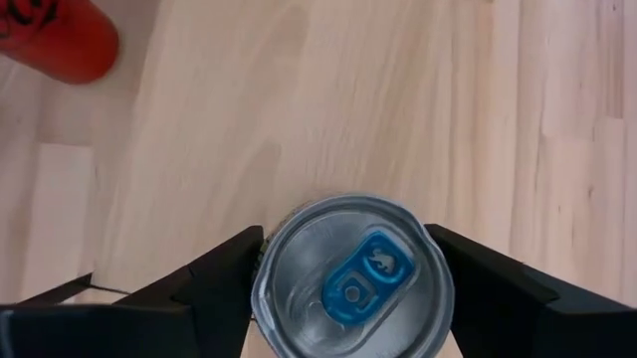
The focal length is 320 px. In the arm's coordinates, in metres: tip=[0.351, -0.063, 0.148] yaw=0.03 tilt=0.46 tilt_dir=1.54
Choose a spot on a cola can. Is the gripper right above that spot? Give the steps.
Cola can: pixel (352, 297)
Spot straight below the gripper: (347, 235)
Error right in the picture ≈ -0.003 m
Error up in the picture ≈ -0.012 m
Picture right, in the arm's axes = (cos(yaw), sin(yaw)) = (cos(0.03), sin(0.03)) = (1.000, 0.030)
Picture up, in the arm's axes = (-sin(yaw), cos(yaw)) = (-0.030, 1.000)
Move = error right × picture right + error up × picture up = -0.003 × (1.000, 0.030) + (-0.012) × (-0.030, 1.000) = (-0.003, -0.012) m
Goal = tip + move = (0.351, -0.063) + (-0.003, -0.012) = (0.348, -0.075) m
Length of the move = √((-0.003)² + (-0.012)²) = 0.012 m
Lined up (within 0.02 m)? 0.012 < 0.02, so yes
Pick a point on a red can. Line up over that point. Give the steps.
Red can: pixel (58, 34)
Spot straight below the gripper: (347, 235)
Error right in the picture ≈ -0.172 m
Error up in the picture ≈ 0.119 m
Picture right, in the arm's axes = (cos(yaw), sin(yaw)) = (cos(0.03), sin(0.03)) = (1.000, 0.030)
Picture up, in the arm's axes = (-sin(yaw), cos(yaw)) = (-0.030, 1.000)
Move = error right × picture right + error up × picture up = -0.172 × (1.000, 0.030) + 0.119 × (-0.030, 1.000) = (-0.176, 0.114) m
Goal = tip + move = (0.351, -0.063) + (-0.176, 0.114) = (0.175, 0.051) m
Length of the move = √((-0.176)² + 0.114²) = 0.210 m
Lined up before the move (within 0.02 m)? 0.210 ≥ 0.02, so no
